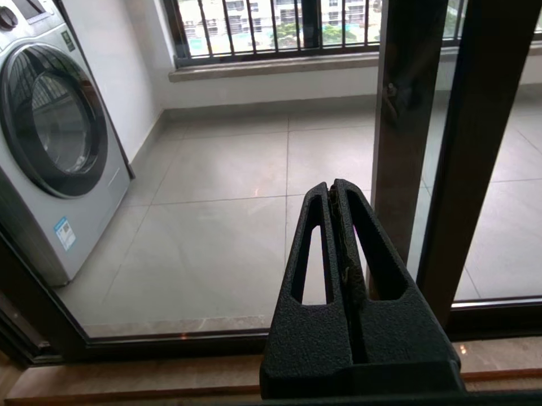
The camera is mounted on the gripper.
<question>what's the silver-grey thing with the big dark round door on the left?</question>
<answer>It's a front-loading washing machine.</answer>
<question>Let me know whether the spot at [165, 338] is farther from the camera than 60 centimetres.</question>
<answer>Yes.</answer>
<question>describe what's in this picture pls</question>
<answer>A black two-fingered gripper points through an open dark-framed sliding door at a grey-tiled balcony with a washing machine on the left and a barred window at the back.</answer>
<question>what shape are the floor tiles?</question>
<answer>Rectangular</answer>
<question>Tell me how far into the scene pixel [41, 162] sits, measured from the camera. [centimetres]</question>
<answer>Approx. 109 centimetres.</answer>
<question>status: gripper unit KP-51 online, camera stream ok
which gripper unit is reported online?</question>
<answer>Gripper unit KP-51 is reported online.</answer>
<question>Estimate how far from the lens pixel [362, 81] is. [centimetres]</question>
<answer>Approx. 194 centimetres.</answer>
